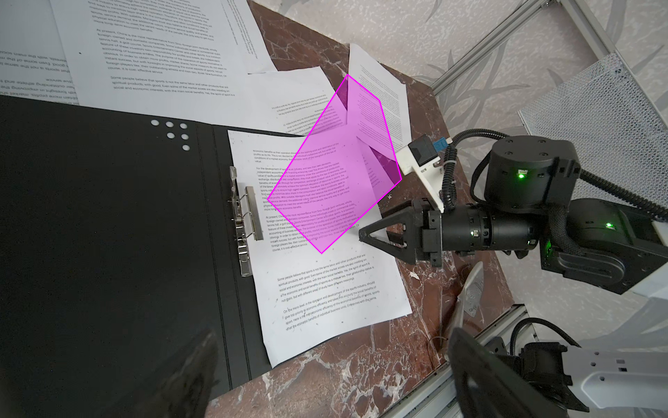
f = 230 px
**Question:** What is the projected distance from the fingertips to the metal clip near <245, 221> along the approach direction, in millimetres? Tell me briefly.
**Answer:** 204 mm ahead.

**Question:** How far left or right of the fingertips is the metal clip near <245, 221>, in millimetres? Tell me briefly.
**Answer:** Just about 109 mm to the left.

